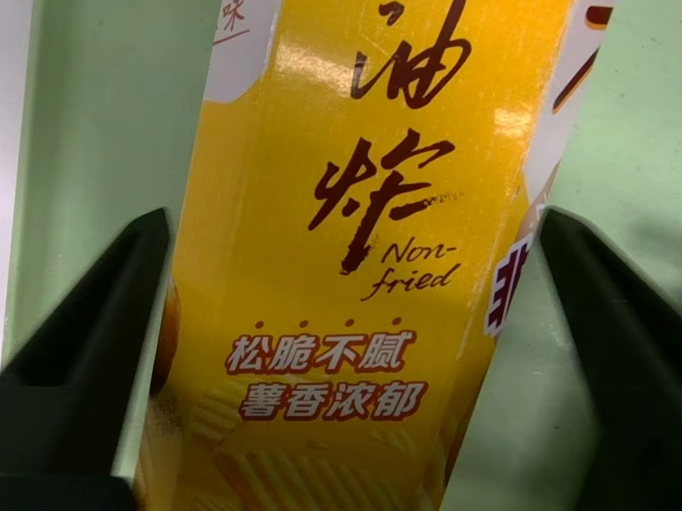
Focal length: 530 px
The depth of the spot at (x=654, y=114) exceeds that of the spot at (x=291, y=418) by four centimetres.
